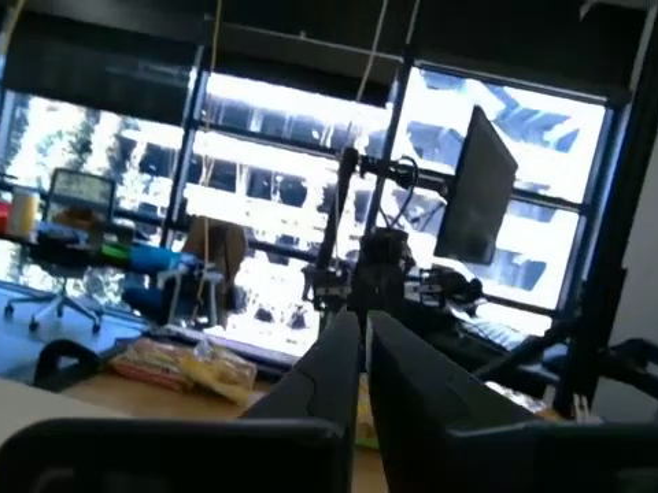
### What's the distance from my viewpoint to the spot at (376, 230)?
689 millimetres

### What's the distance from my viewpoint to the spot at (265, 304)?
3391 millimetres

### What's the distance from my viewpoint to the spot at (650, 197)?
2802 millimetres

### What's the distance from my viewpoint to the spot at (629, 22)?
3153 millimetres

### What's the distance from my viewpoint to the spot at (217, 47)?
3433 millimetres

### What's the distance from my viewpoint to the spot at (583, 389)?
731 millimetres

